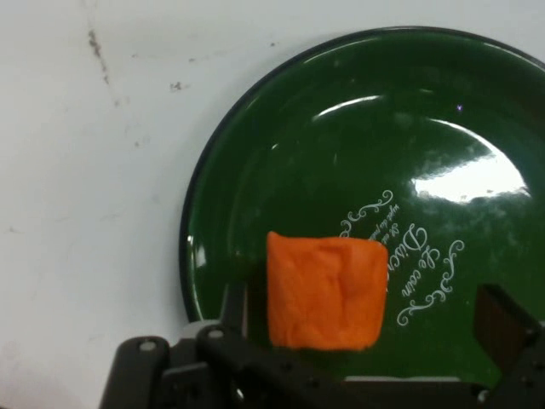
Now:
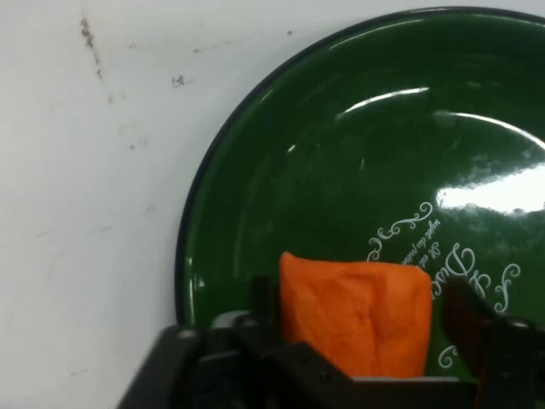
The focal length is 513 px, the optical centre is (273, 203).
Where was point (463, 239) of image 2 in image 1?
[417, 220]
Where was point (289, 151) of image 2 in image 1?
[272, 148]
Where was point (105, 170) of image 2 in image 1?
[113, 165]
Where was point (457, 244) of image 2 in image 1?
[413, 224]
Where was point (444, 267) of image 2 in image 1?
[401, 244]
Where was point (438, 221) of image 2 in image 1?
[397, 206]
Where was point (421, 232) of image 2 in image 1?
[383, 215]
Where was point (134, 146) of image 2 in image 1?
[138, 144]
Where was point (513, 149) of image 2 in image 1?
[459, 145]
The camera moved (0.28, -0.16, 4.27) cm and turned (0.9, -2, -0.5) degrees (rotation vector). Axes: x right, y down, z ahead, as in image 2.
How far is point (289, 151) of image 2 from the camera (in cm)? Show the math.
Match in image 1: (272, 148)
Lens distortion: small
With the camera's turn undone = (272, 148) rotated by (-0.9, 2, 0.5) degrees = (290, 156)
Disparity in y = 156 − 151 = 5 px, too small to triangulate
Depth by eye ≈ 23.3 cm
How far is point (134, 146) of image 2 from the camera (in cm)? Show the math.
Match in image 1: (138, 144)
Lens distortion: small
With the camera's turn undone = (138, 144) rotated by (-0.9, 2, 0.5) degrees = (158, 152)
Disparity in x = 158 − 134 = 24 px
Pixels from centre = 158 − 273 = -115 px
Depth = (focal length × move right − pixels from centre × move ahead) ÷ disparity = (513 × 0.28 − (-115) × 4.27) ÷ 24 = (143.64 − (-491.05)) ÷ 24 = 634.69 ÷ 24 = 26.4 cm
